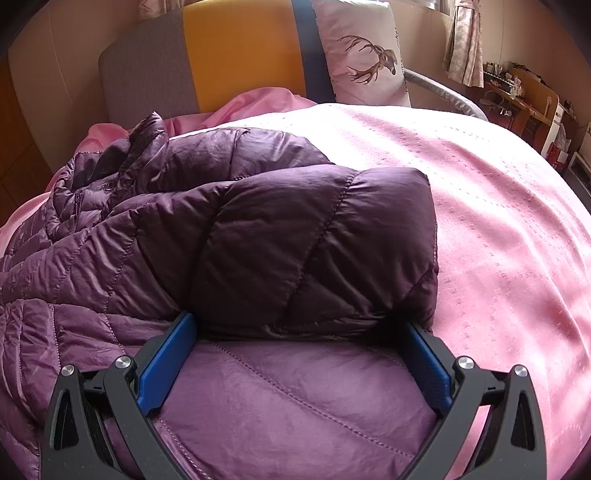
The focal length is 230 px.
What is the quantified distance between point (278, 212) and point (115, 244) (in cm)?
9.7

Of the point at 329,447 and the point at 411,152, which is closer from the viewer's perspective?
the point at 329,447

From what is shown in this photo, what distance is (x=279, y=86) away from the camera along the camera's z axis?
2.287ft

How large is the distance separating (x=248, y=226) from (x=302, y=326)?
46 mm

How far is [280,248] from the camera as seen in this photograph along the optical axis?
9.1 centimetres

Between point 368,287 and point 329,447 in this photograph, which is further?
point 368,287

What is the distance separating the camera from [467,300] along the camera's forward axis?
10.4cm

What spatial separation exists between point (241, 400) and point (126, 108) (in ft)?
3.208

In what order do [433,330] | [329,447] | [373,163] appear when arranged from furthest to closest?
[373,163] > [433,330] > [329,447]

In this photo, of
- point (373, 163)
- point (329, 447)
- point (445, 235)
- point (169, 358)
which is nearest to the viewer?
point (329, 447)

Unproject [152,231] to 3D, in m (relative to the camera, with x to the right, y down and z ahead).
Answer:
(-0.073, -0.005, 0.105)

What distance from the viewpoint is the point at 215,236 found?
3.78 inches

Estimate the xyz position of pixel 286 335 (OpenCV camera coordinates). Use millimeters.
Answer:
(-4, 40, 94)

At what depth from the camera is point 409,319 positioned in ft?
0.305

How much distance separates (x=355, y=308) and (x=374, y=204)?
0.042 metres

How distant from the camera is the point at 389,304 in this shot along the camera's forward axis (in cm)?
8.6

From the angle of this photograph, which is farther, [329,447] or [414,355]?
[414,355]

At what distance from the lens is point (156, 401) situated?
2.29 inches

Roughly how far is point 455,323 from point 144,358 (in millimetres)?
146

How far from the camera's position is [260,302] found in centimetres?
9.0

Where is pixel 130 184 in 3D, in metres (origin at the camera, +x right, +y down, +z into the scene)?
(-0.128, -0.045, 0.147)

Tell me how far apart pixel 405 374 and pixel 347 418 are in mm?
33

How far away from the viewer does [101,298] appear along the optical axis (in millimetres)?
93
